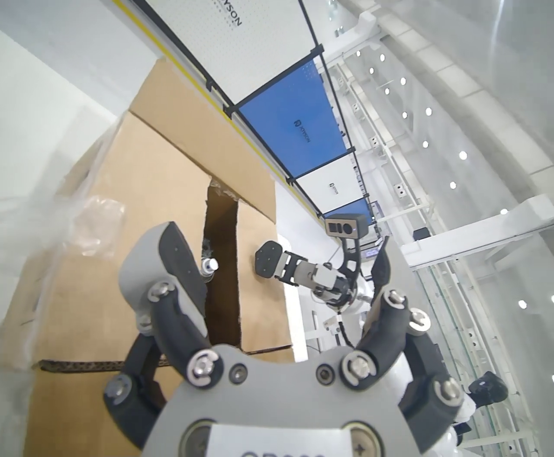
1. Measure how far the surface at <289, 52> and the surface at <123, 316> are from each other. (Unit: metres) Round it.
2.4
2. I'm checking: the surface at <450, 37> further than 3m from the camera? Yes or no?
Yes
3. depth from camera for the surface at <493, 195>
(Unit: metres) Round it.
5.8
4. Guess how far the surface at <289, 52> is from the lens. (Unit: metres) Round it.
1.9
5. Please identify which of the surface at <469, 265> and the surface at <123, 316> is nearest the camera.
surface at <123, 316>
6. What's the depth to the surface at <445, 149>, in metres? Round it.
6.4
